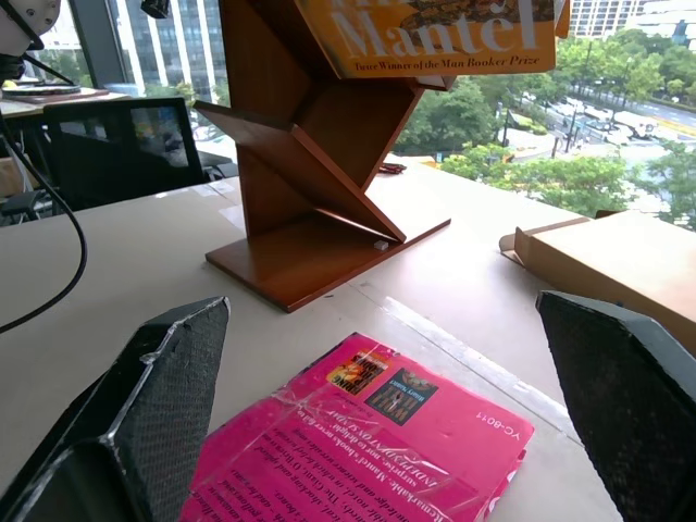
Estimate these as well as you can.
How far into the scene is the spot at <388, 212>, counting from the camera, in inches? Its depth is about 23.5 in.
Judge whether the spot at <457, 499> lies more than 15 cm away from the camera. yes
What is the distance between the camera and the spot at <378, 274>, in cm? Somewhere near 46.2 cm.
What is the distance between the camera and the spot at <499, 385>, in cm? I'd estimate 31.5 cm.
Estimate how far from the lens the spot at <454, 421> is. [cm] Estimated at 25.5 cm.
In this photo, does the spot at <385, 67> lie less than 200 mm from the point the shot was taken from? no
